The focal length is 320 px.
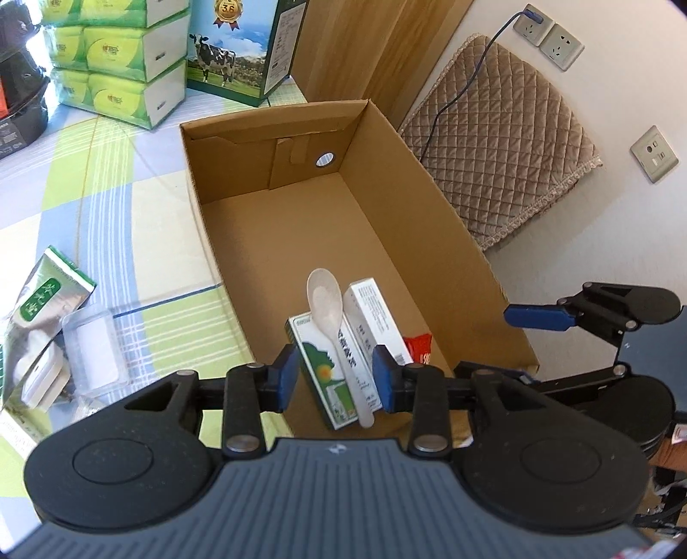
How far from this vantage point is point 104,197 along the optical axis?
32.3cm

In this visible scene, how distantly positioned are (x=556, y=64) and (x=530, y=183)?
0.947 ft

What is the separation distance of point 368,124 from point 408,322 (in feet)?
0.777

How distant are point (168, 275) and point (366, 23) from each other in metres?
0.638

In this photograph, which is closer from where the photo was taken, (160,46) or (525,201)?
(160,46)

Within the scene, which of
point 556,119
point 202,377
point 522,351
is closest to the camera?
point 522,351

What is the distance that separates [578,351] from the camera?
609 millimetres

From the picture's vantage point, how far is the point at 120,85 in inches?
12.12

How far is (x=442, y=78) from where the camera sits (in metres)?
0.659

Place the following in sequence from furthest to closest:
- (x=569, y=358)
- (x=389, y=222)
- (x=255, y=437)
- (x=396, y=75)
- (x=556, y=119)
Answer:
1. (x=396, y=75)
2. (x=569, y=358)
3. (x=556, y=119)
4. (x=389, y=222)
5. (x=255, y=437)

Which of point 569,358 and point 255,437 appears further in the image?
point 569,358

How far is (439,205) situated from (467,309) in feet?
0.355

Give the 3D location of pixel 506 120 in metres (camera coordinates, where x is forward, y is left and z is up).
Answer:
(0.572, -0.371, 0.336)

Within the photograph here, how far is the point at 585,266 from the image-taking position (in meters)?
0.564

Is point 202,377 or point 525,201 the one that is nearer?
point 202,377

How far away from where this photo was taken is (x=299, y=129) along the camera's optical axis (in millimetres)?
316

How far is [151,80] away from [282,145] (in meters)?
0.217

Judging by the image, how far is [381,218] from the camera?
0.389m

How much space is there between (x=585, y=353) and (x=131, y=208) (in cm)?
93.8

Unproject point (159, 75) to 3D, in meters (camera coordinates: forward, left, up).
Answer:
(0.323, 0.240, 0.268)

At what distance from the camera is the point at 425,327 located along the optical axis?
1.219 ft

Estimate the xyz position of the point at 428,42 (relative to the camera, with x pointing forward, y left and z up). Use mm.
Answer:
(643, -235, 594)

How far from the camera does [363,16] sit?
517mm
